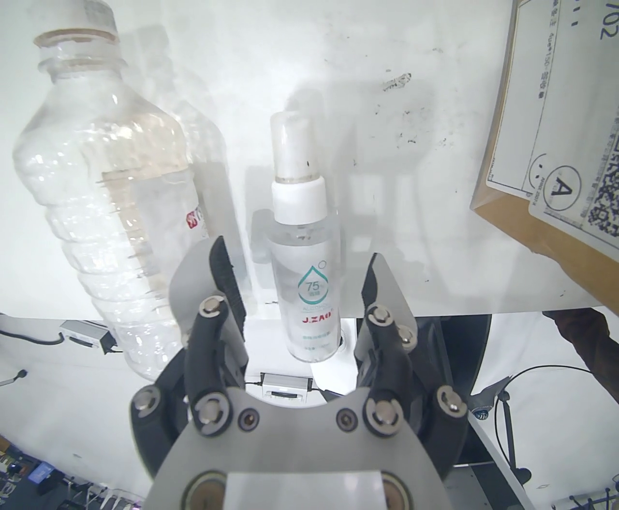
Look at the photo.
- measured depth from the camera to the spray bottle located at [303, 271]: 111 millimetres
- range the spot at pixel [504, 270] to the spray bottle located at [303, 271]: 138 millimetres
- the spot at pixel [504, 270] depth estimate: 147 millimetres
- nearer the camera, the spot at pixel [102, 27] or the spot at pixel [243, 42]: The spot at pixel [102, 27]
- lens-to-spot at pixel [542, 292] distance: 153 millimetres
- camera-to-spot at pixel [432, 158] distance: 117 millimetres
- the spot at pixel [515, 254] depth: 141 millimetres
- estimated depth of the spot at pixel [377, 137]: 114 millimetres
